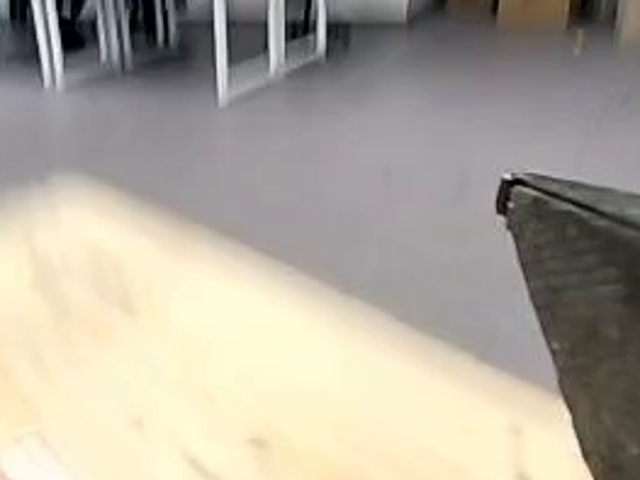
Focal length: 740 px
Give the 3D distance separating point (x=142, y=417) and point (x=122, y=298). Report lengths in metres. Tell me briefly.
The Euclidean distance from point (x=142, y=417) to point (x=122, y=298) measures 0.137 metres.
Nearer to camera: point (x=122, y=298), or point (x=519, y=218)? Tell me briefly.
Checking point (x=122, y=298) against point (x=519, y=218), the one with less depth is point (x=519, y=218).
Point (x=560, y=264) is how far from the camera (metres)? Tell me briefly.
From the viewpoint of this photo, point (x=560, y=264) is 0.092 metres away.
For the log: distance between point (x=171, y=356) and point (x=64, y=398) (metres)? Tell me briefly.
distance from point (x=171, y=356) to point (x=64, y=398) is roughly 0.079 metres
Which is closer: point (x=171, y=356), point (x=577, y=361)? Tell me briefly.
Weighing point (x=171, y=356) against point (x=577, y=361) for camera distance, the nearer is point (x=577, y=361).
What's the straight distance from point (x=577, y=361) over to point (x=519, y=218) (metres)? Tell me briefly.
As the crow flies, point (x=577, y=361) to point (x=519, y=218) is 0.020 metres.
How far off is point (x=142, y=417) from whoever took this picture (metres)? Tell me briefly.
Point (x=142, y=417) lies at roughly 0.477 metres from the camera.
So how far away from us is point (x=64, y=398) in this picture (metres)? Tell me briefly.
From the lens, point (x=64, y=398) is about 0.491 metres away.
